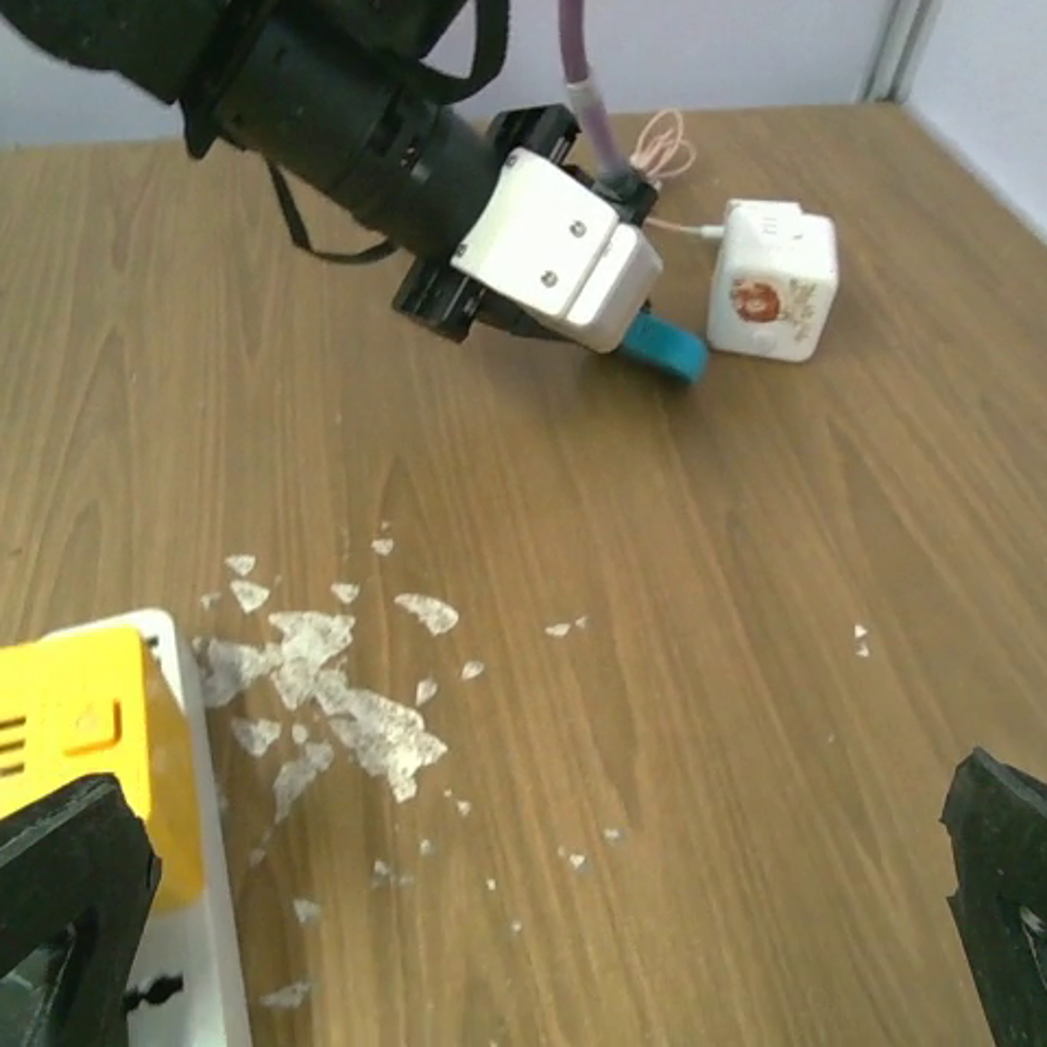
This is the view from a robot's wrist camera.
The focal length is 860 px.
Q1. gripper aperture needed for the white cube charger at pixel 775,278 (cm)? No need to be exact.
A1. Just about 6 cm.

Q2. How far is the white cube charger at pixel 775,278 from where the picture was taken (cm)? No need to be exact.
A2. 42 cm.

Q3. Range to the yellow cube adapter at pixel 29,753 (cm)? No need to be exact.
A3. I'd estimate 20 cm.

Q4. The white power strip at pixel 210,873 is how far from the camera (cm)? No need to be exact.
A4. About 25 cm from the camera.

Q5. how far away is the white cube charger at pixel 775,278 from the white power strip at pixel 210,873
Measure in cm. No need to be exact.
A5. The distance is about 35 cm.

